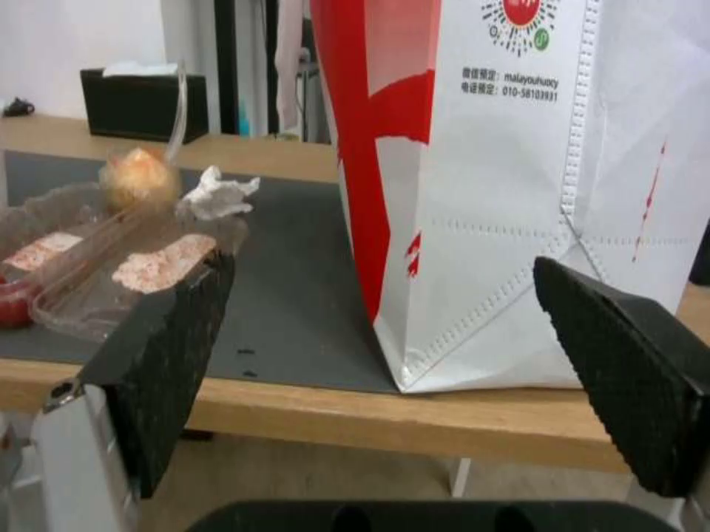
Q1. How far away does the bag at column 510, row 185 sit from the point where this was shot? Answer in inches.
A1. Estimated at 8.9 in.

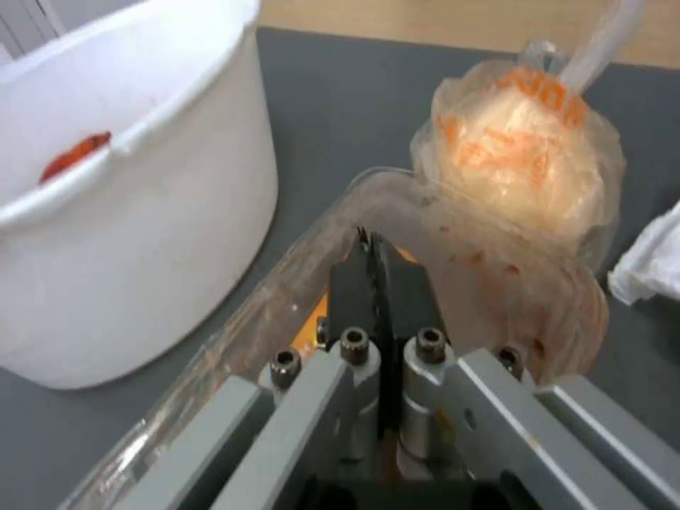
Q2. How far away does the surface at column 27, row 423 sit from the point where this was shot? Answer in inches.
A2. Estimated at 7.3 in.

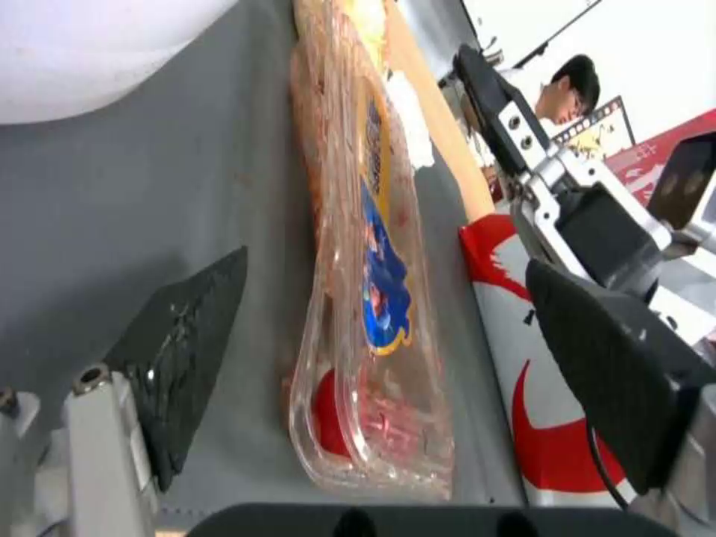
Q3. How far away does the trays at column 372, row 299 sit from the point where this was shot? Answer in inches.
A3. Estimated at 5.7 in.

